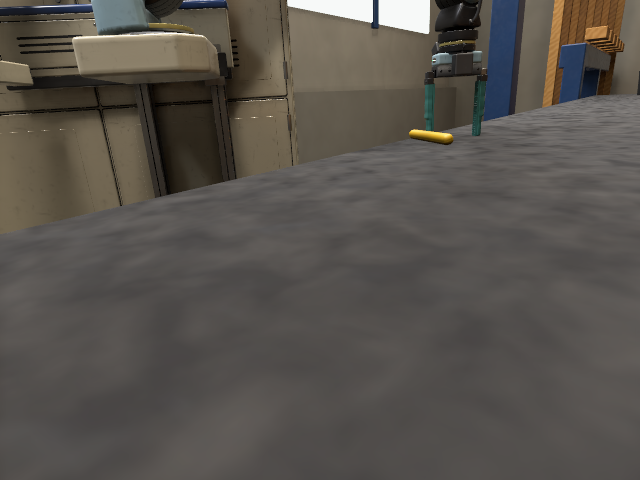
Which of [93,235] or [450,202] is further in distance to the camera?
[450,202]

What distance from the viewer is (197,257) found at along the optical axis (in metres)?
0.233

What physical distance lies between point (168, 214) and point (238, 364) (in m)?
0.230

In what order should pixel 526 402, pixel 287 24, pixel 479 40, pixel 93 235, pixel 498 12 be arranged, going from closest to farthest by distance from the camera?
1. pixel 526 402
2. pixel 93 235
3. pixel 287 24
4. pixel 498 12
5. pixel 479 40

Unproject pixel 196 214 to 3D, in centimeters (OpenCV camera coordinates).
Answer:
(-10.0, -2.1, 32.8)

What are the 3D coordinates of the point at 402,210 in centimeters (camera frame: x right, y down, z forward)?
(6.2, -2.2, 30.4)

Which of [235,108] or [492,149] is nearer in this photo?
[492,149]

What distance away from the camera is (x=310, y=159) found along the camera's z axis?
10.476ft

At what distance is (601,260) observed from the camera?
197 mm

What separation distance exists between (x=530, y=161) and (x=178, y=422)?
48.6cm

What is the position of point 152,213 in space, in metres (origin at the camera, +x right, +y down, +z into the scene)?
(-0.141, -0.022, 0.339)

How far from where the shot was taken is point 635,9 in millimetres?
4099

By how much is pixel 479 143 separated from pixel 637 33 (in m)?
4.991

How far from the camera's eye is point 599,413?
10.6 centimetres

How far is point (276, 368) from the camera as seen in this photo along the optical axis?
0.431 feet

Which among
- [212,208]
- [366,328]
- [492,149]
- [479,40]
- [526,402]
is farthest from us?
[479,40]

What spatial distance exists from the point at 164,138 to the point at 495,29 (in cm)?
325.2

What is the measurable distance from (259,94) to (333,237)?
2.098 ft

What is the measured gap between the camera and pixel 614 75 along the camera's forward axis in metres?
4.350

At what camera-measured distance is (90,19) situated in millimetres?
688

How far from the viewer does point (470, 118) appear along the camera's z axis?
17.680ft

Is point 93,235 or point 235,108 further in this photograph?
point 235,108
